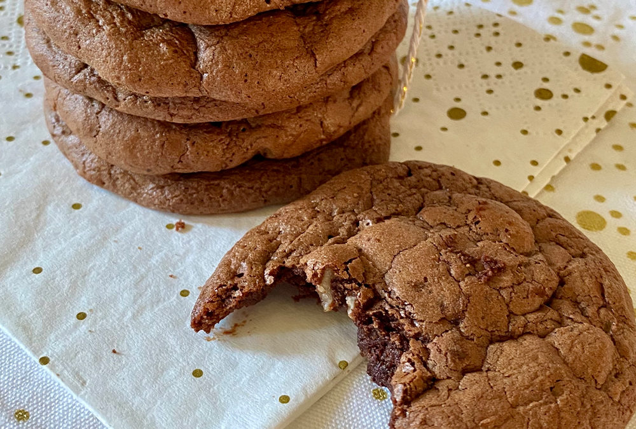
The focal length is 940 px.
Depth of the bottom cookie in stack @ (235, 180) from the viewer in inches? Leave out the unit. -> 8.8
